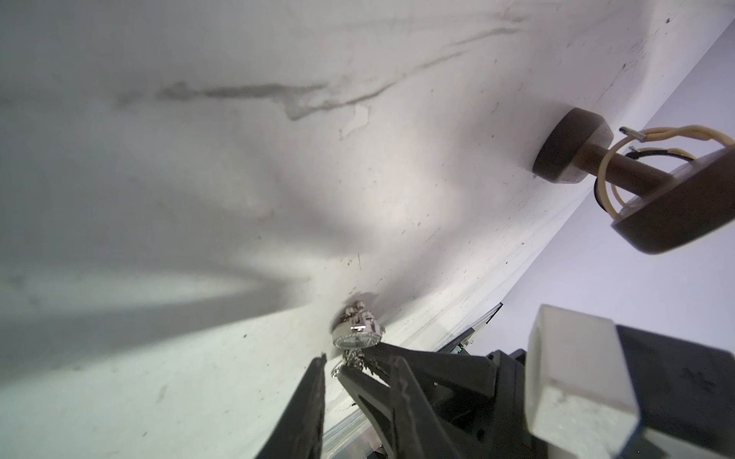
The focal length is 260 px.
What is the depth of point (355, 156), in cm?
7.8
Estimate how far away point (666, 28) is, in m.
0.215
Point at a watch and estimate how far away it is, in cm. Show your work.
Location: (355, 337)
Endpoints: (333, 345), (374, 315)
Size in pixels = √((374 - 333)² + (345 - 315)²) = 51 px
Actual size ≈ 2.6 cm
Distance = focal length × actual size / size in pixels = 260 × 2.6 / 51 = 13.3 cm
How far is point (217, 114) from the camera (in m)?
0.051
